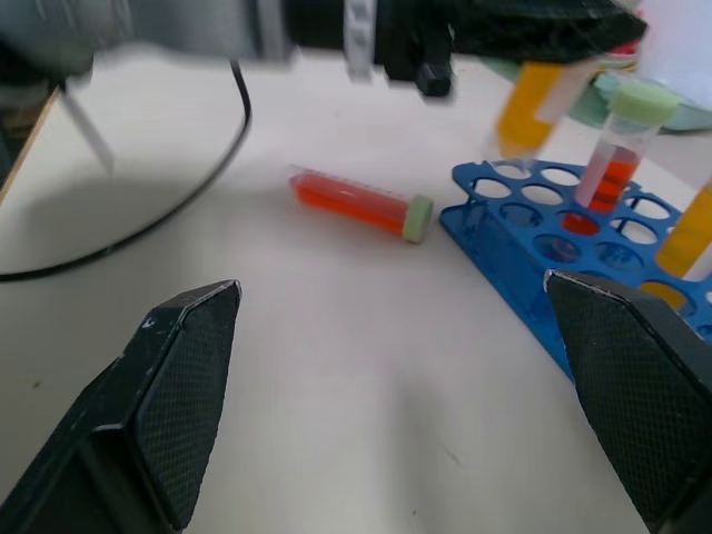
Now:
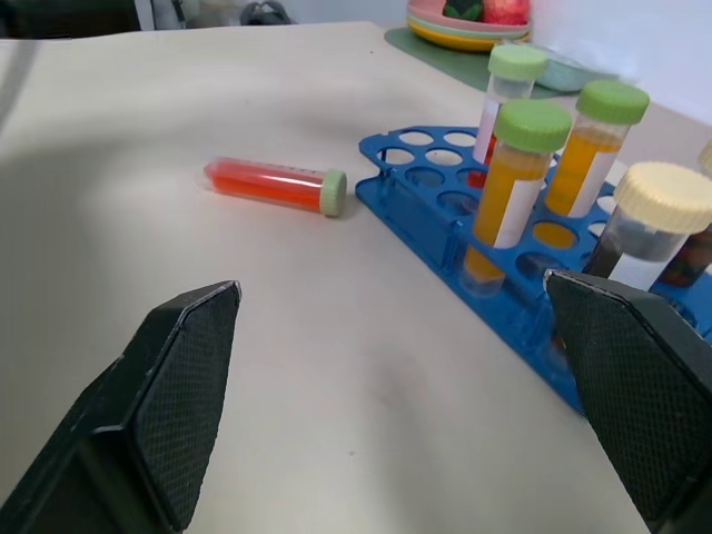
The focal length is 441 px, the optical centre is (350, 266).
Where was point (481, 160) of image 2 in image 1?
[584, 204]
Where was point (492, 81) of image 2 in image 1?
[610, 121]
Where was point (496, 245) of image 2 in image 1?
hidden
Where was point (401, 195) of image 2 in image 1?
[491, 229]
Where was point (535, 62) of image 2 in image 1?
[665, 106]
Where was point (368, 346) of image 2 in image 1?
[443, 391]
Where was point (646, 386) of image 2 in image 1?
on the gripper
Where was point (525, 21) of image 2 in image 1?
[633, 51]
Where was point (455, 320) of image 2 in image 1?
[539, 375]
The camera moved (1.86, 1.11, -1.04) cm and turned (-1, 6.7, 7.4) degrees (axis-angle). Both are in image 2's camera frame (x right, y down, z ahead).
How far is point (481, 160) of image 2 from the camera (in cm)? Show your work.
Same point in image 1: (584, 204)
Lens distortion: small
With the camera's turn undone = (584, 204) rotated by (1, -6.7, -7.4) degrees = (513, 175)
Shift in x = 513 - 481 = 32 px
Pixels from centre = 513 - 350 = 163 px
Depth = (focal length · move right - pixels from centre · move ahead) / shift = (441 · 1.86 - 163 · (-1.04)) / 32 = (820.26 - (-169.52)) / 32 = 989.78 / 32 = 30.9 cm
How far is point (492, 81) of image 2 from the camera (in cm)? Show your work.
Same point in image 1: (610, 121)
Lens distortion: small
With the camera's turn undone = (610, 121) rotated by (1, -6.7, -7.4) degrees = (526, 93)
Shift in x = 526 - 492 = 34 px
Pixels from centre = 526 - 350 = 176 px
Depth = (focal length · move right - pixels from centre · move ahead) / shift = (441 · 1.86 - 176 · (-1.04)) / 34 = (820.26 - (-183.04)) / 34 = 1003.3 / 34 = 29.5 cm
